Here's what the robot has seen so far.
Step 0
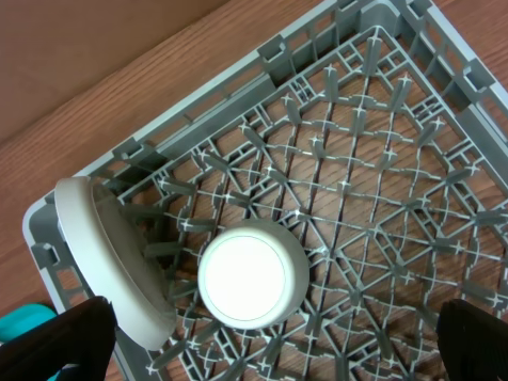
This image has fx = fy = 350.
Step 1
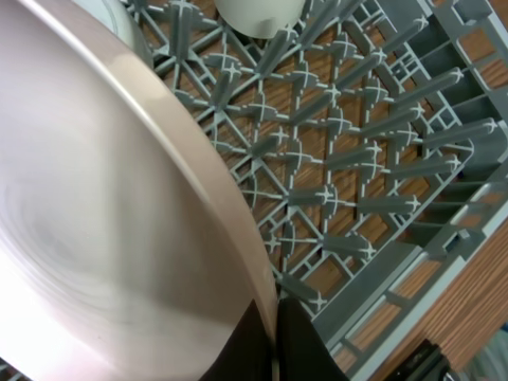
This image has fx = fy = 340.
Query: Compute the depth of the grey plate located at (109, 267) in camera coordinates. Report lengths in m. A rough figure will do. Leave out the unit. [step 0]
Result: 0.27
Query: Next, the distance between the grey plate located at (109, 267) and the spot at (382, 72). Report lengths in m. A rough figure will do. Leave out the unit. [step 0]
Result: 0.37
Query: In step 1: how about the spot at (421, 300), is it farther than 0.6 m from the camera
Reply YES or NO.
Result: NO
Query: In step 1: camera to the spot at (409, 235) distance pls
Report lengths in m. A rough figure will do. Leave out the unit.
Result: 0.33
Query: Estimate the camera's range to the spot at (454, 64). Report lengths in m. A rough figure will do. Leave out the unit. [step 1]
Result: 0.32
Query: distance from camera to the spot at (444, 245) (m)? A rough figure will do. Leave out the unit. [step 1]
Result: 0.27
